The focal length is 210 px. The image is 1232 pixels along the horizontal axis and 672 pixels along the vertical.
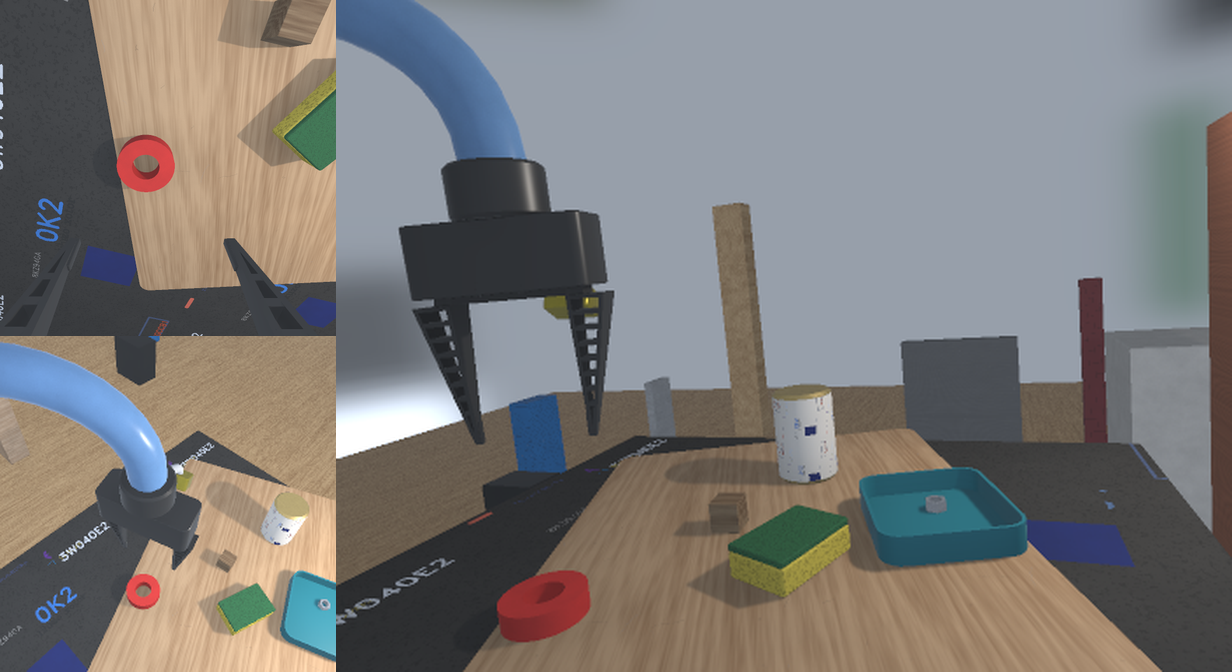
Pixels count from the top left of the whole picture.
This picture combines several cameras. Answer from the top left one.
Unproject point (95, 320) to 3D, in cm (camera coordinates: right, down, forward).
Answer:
(-14.4, 30.3, 39.6)

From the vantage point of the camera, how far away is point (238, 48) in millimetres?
209

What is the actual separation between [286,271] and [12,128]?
45.1 centimetres

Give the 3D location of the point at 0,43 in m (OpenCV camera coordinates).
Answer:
(-0.166, -0.124, 0.188)

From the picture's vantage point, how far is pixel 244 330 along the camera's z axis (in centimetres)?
43.4

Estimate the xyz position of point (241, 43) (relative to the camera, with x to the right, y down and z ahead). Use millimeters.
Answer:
(70, -121, 207)

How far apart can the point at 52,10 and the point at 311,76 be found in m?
0.26

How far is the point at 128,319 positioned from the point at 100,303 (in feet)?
0.23

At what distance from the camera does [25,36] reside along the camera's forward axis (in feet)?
0.61

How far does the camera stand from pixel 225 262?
1.120ft

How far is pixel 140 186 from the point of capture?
0.811 ft

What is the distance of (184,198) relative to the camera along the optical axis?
28.2 centimetres

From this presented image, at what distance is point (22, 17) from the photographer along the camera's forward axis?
0.594ft

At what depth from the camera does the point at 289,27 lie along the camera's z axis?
0.586 ft

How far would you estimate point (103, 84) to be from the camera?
21.2 centimetres

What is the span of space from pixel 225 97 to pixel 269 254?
25.8 cm

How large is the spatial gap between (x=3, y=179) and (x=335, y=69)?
40.3 centimetres
